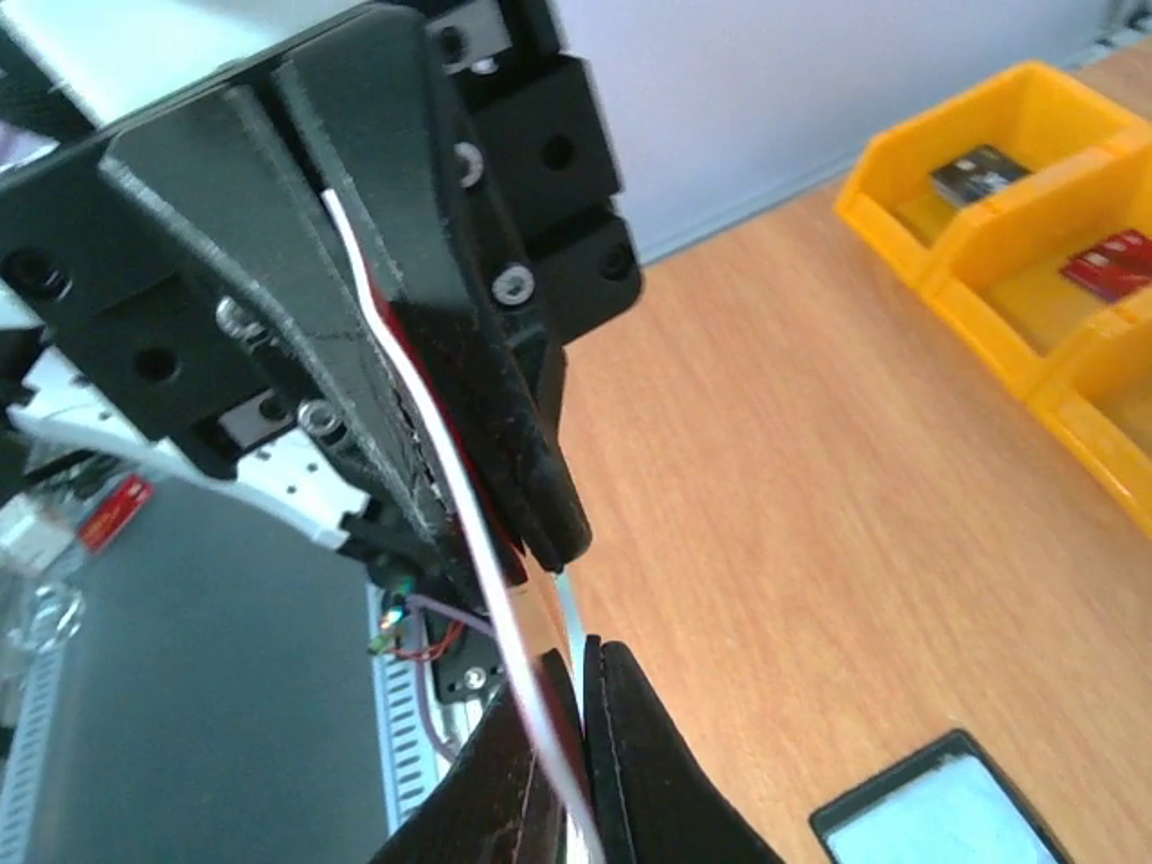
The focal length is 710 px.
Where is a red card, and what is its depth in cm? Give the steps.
Position in the image: (121, 504)
Endpoints: (85, 545), (143, 481)
Size in the image = √((143 - 85)² + (545 - 481)²) = 86 px
True size ≈ 8.8 cm
Depth = focal length × true size / size in the image = 710 × 8.8 / 86 = 72.7 cm
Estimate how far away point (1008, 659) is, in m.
0.417
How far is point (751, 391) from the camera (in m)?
0.578
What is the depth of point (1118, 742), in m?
0.380
